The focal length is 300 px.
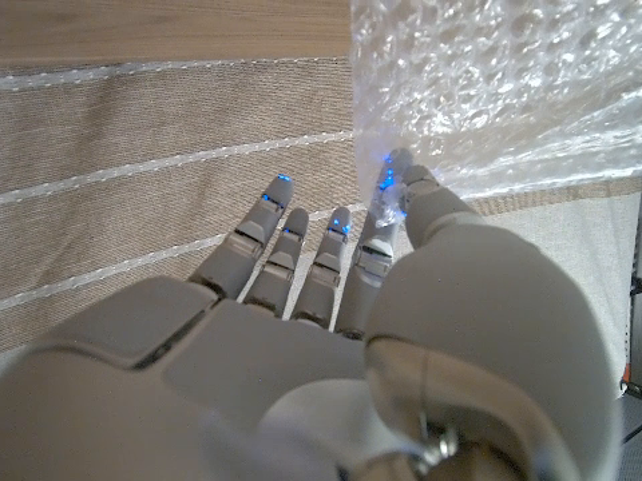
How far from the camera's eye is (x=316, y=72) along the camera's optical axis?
449 millimetres

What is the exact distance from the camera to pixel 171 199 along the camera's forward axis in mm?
410

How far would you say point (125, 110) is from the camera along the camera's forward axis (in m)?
0.38

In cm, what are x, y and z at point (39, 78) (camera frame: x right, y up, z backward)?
(-31.6, 16.8, -35.4)

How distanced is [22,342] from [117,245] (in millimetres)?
152

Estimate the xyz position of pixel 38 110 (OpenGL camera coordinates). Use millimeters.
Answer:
(-321, 137, -357)

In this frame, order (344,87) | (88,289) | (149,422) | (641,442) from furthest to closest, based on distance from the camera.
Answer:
(641,442), (344,87), (88,289), (149,422)

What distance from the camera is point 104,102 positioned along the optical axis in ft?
1.23

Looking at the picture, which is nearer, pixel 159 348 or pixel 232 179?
pixel 159 348

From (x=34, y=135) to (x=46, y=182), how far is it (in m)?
0.05

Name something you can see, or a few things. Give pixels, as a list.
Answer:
- wrap [541, 94]

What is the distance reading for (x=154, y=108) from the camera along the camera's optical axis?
1.284ft

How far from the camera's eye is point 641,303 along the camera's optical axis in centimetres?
156.7

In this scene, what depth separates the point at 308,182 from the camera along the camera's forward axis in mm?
467

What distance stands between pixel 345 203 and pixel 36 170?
394 mm

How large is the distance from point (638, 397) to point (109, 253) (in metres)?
2.55

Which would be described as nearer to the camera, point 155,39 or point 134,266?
point 155,39

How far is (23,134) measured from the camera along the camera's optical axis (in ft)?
1.16
